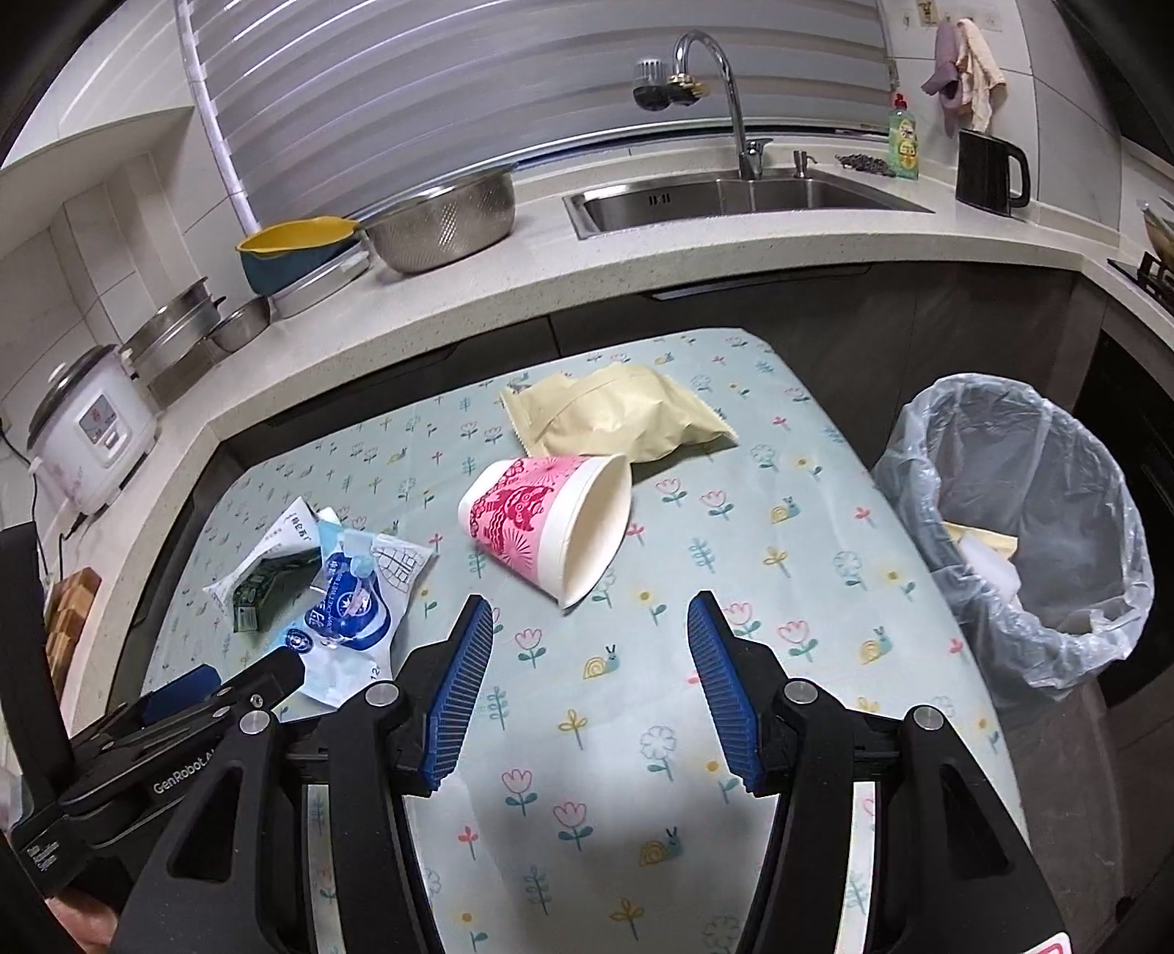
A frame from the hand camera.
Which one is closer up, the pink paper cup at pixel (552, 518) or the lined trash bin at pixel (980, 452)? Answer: pink paper cup
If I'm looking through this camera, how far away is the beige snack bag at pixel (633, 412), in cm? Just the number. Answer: 27.1
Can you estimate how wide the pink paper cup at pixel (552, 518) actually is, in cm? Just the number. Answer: 8.9
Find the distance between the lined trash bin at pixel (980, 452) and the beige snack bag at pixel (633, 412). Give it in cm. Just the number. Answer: 34.0
